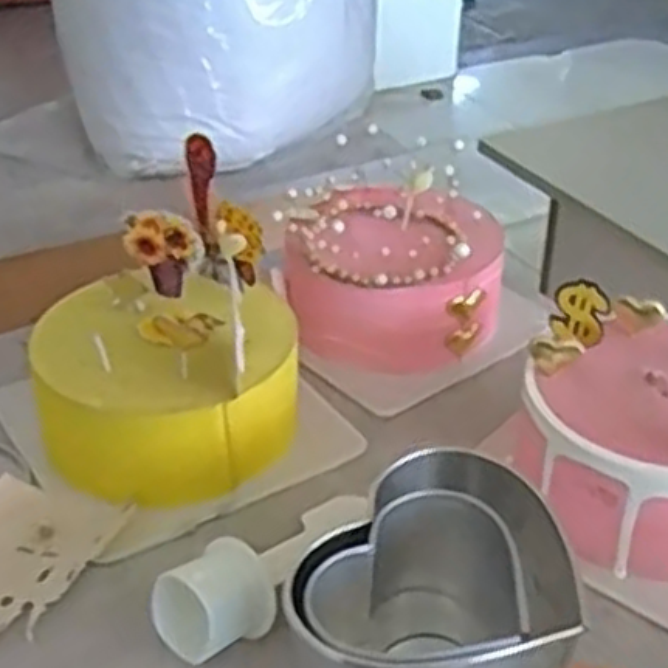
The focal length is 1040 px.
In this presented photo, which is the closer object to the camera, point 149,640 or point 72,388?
point 149,640

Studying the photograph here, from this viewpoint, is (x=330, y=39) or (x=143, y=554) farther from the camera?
(x=330, y=39)

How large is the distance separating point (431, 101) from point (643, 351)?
2.043 metres

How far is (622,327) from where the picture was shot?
707mm

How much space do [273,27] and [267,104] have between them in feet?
0.269

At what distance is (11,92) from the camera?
1384 mm

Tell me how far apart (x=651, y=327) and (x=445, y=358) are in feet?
0.594

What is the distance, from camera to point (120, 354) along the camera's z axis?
70.4cm

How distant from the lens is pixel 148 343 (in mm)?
712

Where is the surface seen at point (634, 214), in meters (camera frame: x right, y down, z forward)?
(0.424, -0.168, 1.449)

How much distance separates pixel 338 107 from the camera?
46.36 inches

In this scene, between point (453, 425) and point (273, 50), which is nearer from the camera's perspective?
point (453, 425)

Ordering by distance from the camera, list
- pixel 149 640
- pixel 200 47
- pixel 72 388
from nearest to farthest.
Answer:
pixel 149 640, pixel 72 388, pixel 200 47

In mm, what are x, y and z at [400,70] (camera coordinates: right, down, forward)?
(176, -695, 2724)

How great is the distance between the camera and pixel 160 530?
682 mm

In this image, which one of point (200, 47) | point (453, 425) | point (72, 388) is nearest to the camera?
point (72, 388)

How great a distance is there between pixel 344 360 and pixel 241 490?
174 mm

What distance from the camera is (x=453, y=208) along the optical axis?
0.847 meters

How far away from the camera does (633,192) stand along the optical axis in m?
1.439

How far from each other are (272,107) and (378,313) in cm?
39.4

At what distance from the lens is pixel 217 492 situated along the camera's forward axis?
698mm

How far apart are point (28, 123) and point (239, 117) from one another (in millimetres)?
266

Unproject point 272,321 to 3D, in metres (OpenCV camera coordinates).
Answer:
(-0.042, -0.009, 0.717)
